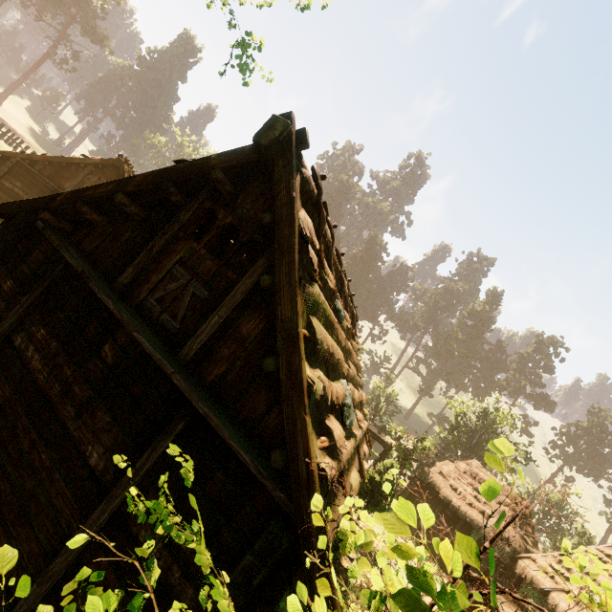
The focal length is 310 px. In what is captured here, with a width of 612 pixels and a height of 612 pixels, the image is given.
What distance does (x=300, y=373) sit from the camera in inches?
155

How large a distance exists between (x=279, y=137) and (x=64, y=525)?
6.53m

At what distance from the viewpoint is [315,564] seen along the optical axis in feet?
10.8

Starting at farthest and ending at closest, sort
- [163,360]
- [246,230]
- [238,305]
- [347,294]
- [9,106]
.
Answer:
1. [9,106]
2. [347,294]
3. [246,230]
4. [238,305]
5. [163,360]

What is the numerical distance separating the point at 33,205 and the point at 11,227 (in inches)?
24.9

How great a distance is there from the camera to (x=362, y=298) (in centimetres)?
6075

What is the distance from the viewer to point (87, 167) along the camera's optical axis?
20.5m

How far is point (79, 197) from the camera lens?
598 centimetres

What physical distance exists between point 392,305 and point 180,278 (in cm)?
6465

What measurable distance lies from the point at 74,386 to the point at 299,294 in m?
3.98

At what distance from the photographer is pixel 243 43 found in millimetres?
7348

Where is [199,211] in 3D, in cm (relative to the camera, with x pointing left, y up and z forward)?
(205, 181, 587)

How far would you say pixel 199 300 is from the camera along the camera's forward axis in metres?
5.37

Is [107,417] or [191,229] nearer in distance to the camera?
[107,417]

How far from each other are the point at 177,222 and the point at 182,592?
5.54 metres

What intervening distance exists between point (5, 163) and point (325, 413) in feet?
82.6

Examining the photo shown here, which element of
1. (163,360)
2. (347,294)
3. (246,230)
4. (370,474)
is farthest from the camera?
(370,474)

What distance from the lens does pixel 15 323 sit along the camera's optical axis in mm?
5652

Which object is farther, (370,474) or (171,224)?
(370,474)

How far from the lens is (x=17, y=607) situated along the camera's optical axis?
4.04 m

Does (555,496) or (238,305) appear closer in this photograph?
(238,305)

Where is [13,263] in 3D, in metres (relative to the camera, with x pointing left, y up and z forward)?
(5.92, 0.86, 6.20)

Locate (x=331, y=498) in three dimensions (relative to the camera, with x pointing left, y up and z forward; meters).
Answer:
(-0.37, -2.84, 4.50)
